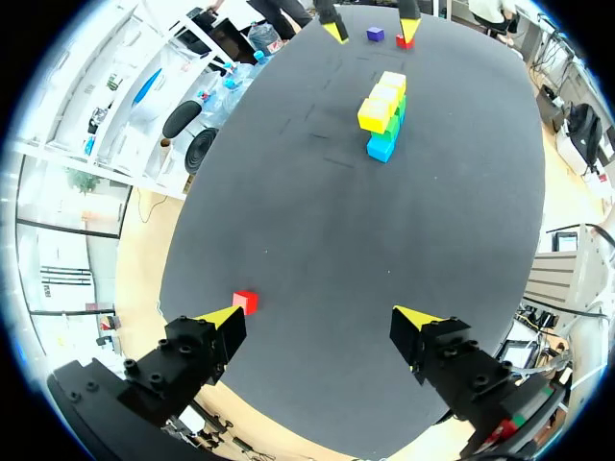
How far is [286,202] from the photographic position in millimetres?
314

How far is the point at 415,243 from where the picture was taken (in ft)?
0.820

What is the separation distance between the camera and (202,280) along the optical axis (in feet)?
1.166

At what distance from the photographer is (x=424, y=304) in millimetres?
237

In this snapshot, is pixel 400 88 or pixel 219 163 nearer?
pixel 400 88

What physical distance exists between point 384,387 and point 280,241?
0.948ft

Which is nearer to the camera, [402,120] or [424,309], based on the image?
[424,309]

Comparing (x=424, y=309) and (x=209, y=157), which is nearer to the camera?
(x=424, y=309)

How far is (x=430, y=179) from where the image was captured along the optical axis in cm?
25.0

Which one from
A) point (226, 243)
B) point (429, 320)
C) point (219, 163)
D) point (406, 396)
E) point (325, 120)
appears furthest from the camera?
point (219, 163)

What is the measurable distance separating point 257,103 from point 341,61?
21.1 centimetres

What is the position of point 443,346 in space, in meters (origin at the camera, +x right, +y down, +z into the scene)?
(0.051, 0.045, 0.060)

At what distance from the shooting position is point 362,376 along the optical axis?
248mm

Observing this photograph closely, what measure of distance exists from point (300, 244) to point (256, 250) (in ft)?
0.260

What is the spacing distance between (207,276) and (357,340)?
11.79 inches

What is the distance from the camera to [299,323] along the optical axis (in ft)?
0.942

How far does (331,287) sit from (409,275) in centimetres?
11.1

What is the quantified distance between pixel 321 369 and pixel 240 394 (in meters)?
0.214

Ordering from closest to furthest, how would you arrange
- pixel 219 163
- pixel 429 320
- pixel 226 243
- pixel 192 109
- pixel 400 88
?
pixel 429 320 → pixel 400 88 → pixel 226 243 → pixel 219 163 → pixel 192 109

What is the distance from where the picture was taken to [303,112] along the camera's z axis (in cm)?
32.7

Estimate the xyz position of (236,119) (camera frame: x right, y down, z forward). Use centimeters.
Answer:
(-18.1, -26.1, 37.8)

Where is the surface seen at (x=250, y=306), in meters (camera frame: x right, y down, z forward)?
(-0.106, 0.114, 0.295)

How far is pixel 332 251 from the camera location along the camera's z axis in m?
0.284
